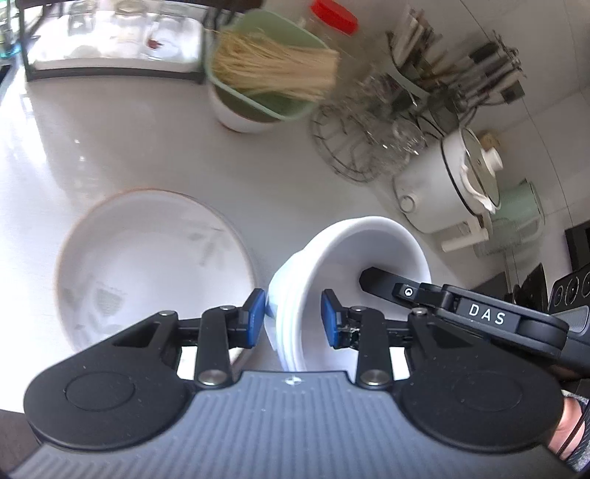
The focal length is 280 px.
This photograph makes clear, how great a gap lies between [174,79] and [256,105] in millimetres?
171

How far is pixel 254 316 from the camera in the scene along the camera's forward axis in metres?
0.110

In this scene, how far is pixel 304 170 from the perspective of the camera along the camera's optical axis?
0.421 meters

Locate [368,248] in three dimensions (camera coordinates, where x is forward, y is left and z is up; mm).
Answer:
(183, -50, -11)

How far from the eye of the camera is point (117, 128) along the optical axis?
0.278 metres

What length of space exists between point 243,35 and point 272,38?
38 mm

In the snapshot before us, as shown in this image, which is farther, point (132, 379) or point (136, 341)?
point (136, 341)

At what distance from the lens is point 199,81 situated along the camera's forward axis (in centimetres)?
35.8

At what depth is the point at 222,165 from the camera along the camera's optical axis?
1.135 feet

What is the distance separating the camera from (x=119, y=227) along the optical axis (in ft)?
0.751

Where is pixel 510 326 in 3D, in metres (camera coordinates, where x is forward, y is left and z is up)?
(0.106, -0.114, -0.050)

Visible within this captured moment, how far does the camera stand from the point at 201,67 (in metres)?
0.348

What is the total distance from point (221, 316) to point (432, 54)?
1.996ft

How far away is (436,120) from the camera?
728 mm

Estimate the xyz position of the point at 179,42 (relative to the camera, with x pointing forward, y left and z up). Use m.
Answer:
(0.333, 0.182, 0.300)

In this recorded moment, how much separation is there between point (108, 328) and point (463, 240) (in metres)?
0.618

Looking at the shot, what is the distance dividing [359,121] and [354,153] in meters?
0.097

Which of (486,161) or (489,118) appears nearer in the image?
(486,161)

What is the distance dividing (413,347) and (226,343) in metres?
0.063

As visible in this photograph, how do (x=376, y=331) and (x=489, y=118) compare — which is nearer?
(x=376, y=331)

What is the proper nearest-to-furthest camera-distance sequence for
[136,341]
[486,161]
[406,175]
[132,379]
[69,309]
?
[132,379]
[136,341]
[69,309]
[486,161]
[406,175]

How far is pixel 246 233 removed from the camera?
0.338 m

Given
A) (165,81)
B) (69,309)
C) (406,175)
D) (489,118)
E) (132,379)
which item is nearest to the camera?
(132,379)
